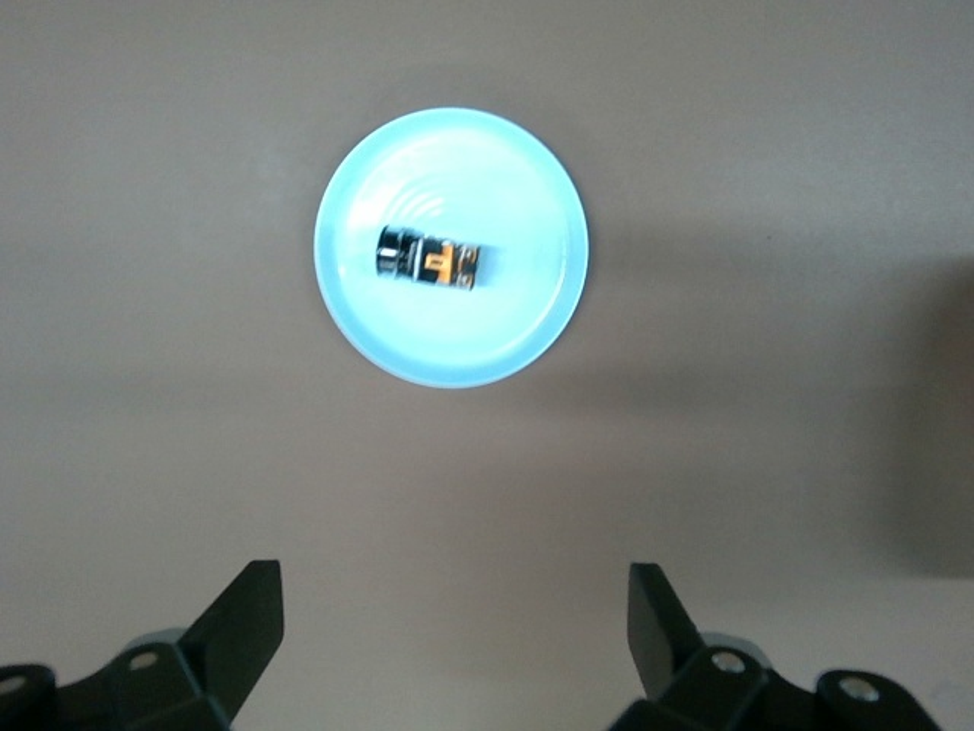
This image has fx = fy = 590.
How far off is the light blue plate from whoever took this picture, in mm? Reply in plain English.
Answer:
Somewhere near 399 mm.
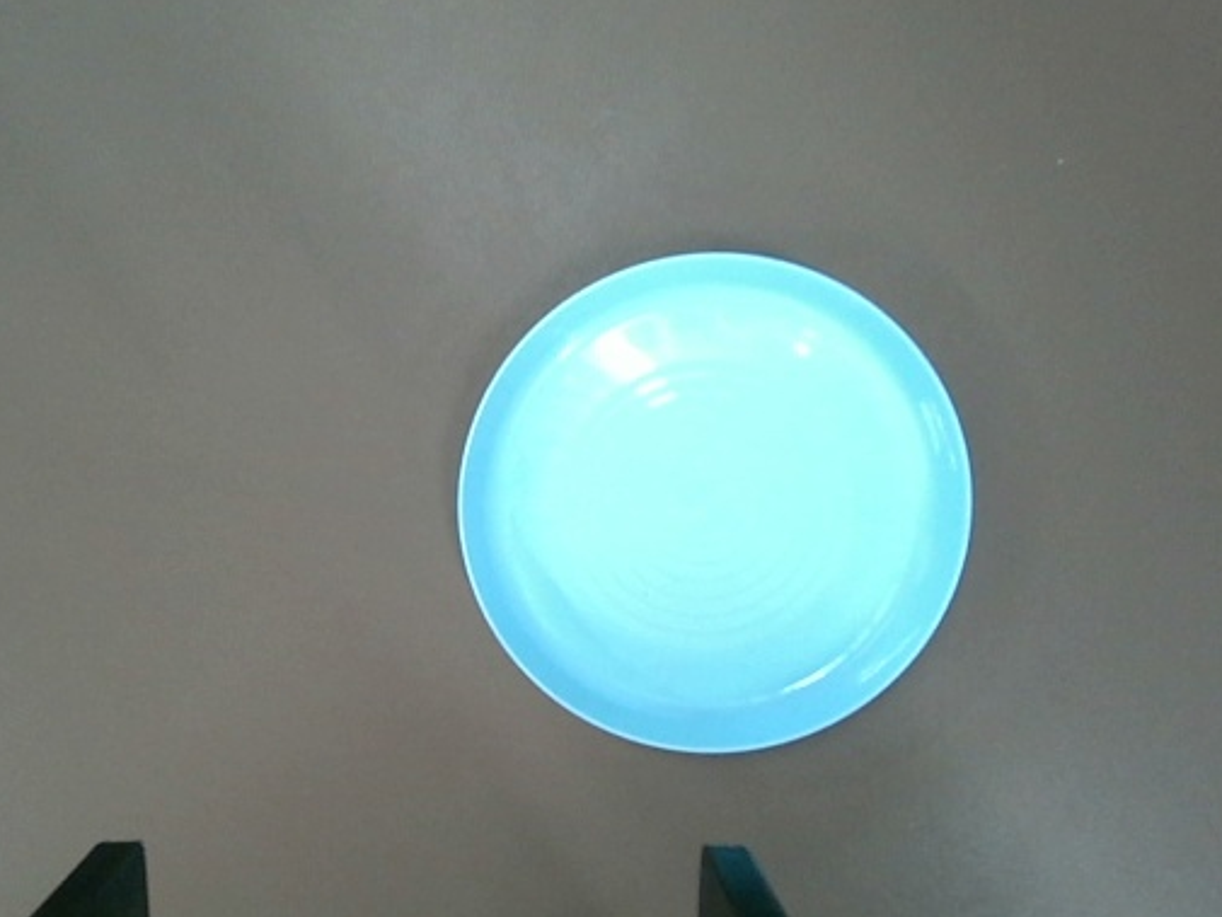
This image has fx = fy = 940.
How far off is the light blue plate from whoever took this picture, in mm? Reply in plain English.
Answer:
Somewhere near 360 mm.
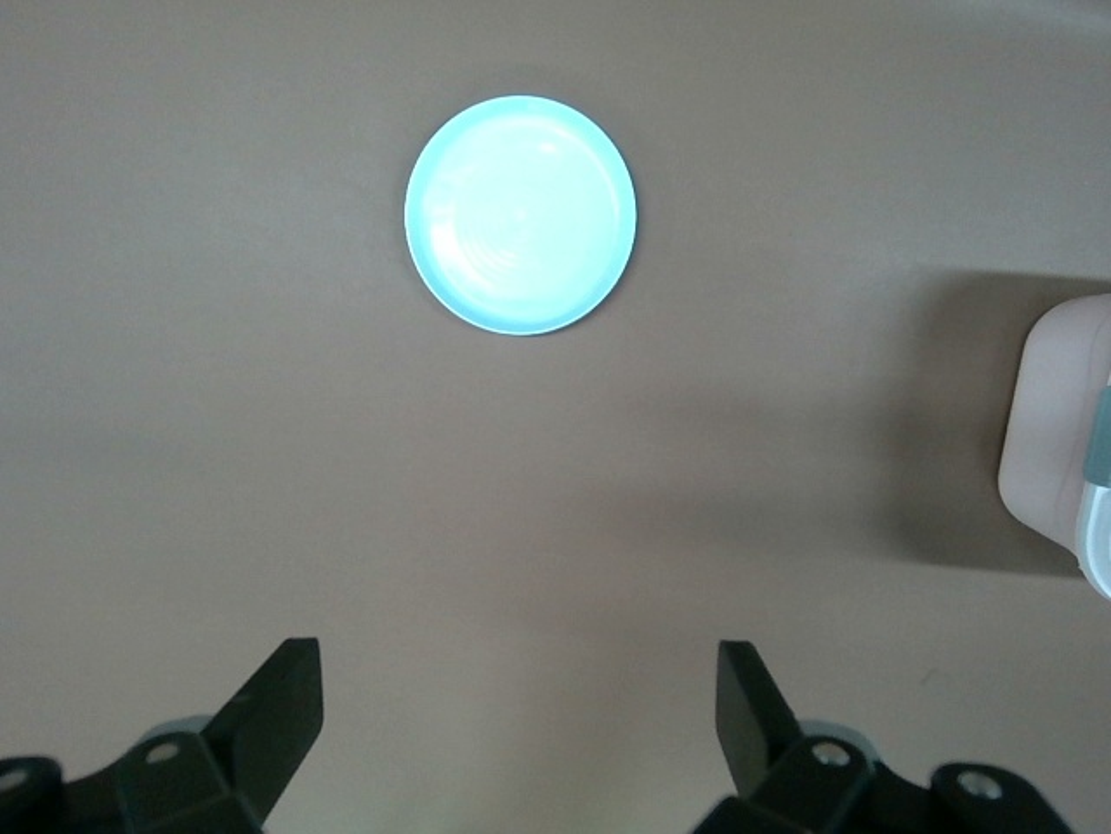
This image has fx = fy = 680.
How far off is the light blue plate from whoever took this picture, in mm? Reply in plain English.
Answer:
Somewhere near 547 mm.
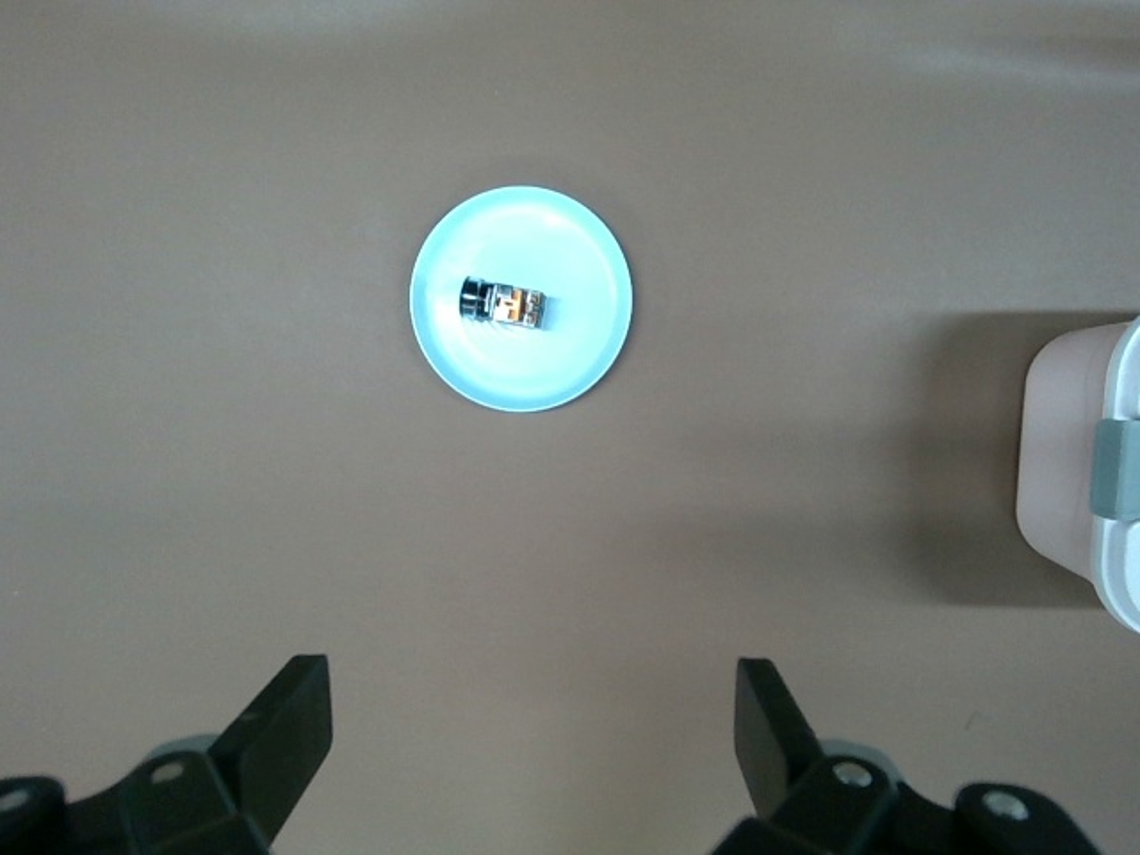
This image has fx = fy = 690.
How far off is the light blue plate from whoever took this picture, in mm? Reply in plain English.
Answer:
Somewhere near 581 mm.
